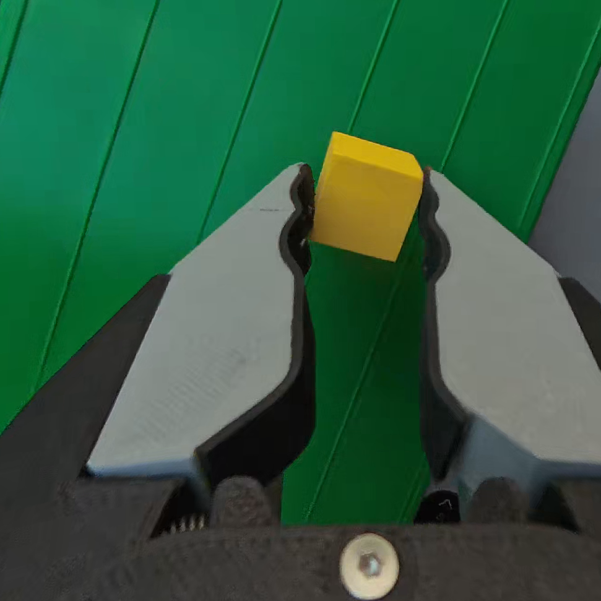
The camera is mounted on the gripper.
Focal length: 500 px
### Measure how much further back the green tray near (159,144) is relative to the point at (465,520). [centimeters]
The depth of the green tray near (159,144) exceeds that of the point at (465,520) by 10cm.

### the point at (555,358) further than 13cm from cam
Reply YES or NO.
NO

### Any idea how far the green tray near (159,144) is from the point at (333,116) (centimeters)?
The straight-line distance between the green tray near (159,144) and the point at (333,116) is 6cm.

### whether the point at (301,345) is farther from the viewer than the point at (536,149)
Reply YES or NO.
NO

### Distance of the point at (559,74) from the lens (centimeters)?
The depth of the point at (559,74) is 15cm.

